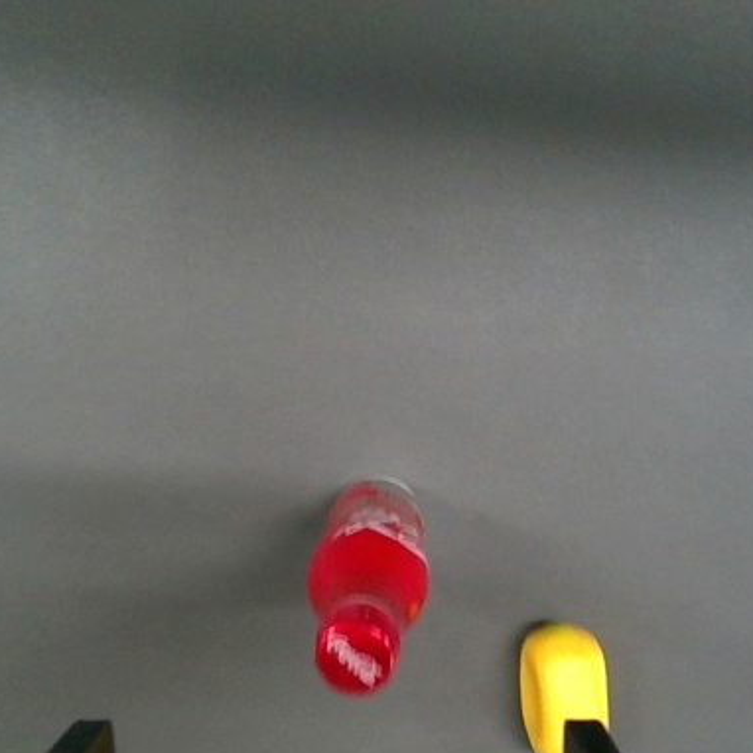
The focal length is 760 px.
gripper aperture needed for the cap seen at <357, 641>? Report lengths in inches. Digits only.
1.1
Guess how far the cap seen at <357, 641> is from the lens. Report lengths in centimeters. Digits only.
24.8
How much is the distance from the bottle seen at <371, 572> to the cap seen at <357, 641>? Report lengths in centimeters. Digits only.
4.1
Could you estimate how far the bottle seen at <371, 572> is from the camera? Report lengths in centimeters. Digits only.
28.5
